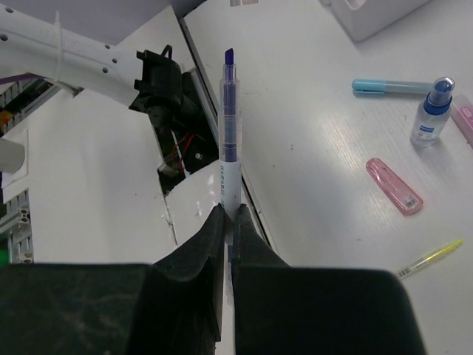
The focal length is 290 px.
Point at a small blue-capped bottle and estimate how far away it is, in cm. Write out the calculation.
Position in the image: (432, 115)
Endpoints: (418, 107), (448, 116)
Size in pixels = sqrt((448 - 418)^2 + (116 - 107)^2) = 31 px
Physical size ≈ 3.1 cm
Depth = focal length * physical size / size in pixels = 290 * 3.1 / 31 = 29.0 cm
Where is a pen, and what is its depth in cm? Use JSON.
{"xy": [440, 253], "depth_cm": 33.9}
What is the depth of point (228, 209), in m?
0.137
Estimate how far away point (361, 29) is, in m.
0.419
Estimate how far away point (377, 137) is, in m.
0.400
